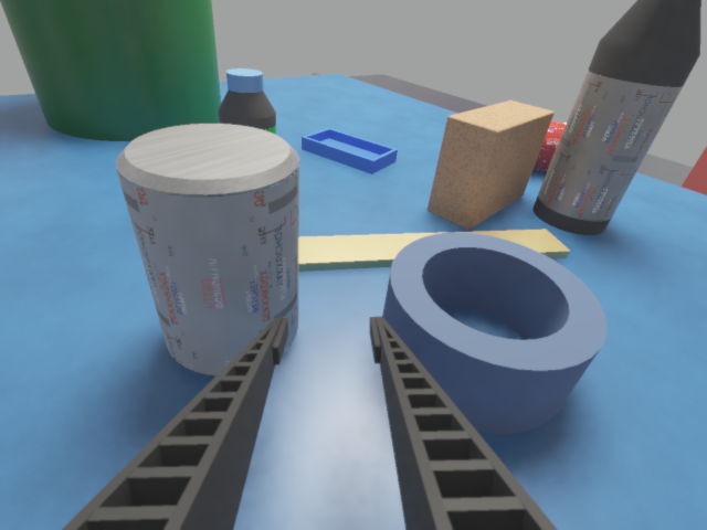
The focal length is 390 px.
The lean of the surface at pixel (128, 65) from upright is 1 deg.
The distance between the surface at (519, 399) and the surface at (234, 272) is 14 centimetres.
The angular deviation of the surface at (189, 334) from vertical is 0 deg.
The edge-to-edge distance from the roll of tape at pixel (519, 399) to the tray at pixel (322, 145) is 20 centimetres.
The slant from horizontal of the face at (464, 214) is 90 deg.
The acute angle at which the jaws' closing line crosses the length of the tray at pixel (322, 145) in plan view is 37 deg.
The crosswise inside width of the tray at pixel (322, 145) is 5 centimetres.
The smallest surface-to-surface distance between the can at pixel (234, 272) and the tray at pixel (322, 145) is 23 centimetres.
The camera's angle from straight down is 54 deg.
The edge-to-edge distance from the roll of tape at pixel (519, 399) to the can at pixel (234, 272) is 5 centimetres.
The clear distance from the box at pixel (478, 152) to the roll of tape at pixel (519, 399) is 9 centimetres.
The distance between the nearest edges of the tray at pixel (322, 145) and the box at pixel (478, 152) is 9 centimetres.
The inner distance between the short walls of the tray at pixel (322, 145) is 10 centimetres.
